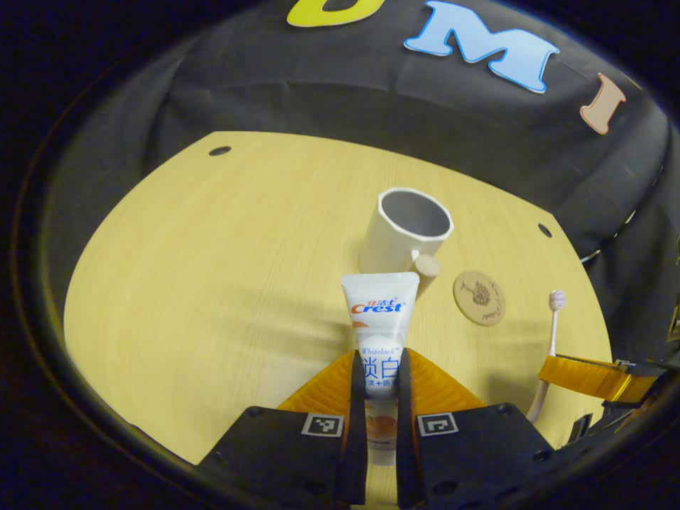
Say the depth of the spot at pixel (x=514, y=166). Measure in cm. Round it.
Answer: 46 centimetres
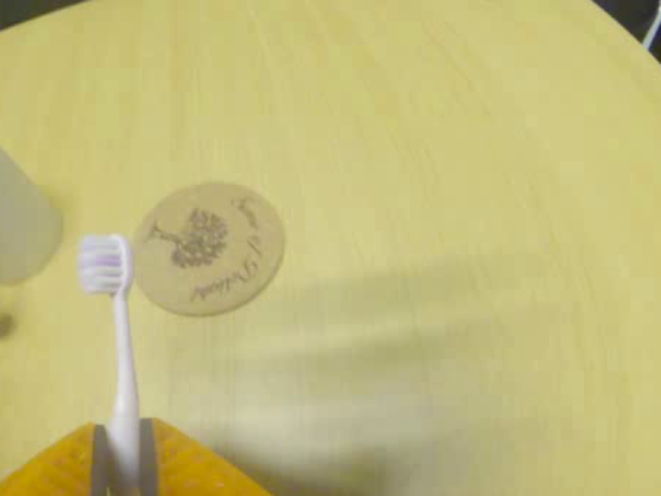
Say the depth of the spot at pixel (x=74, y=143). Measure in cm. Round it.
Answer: 31 centimetres
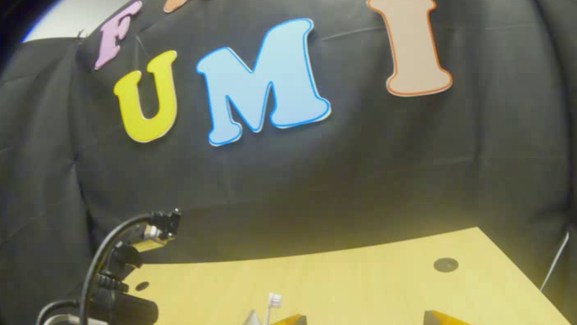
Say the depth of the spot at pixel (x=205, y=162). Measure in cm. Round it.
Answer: 76 centimetres
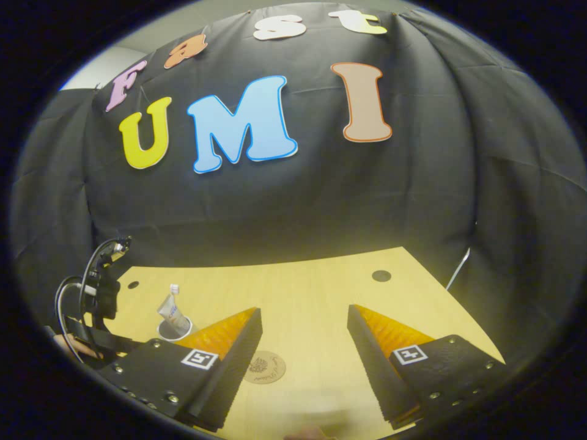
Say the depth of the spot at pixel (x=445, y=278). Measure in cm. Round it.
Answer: 57 centimetres
